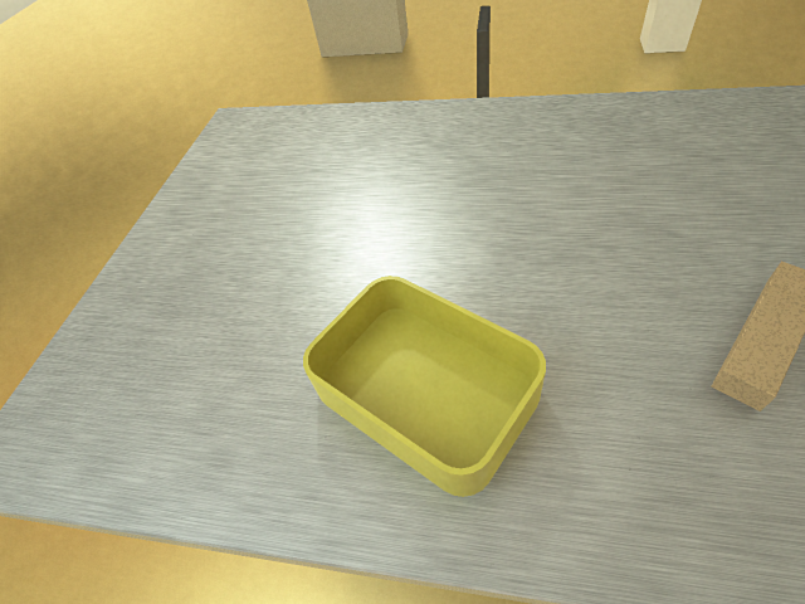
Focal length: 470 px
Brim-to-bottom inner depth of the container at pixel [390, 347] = 5 cm
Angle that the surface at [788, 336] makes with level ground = 0 degrees
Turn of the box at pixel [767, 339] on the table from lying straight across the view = 49 degrees
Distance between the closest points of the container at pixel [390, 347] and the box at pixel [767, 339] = 16 cm
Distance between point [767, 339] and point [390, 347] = 37 cm
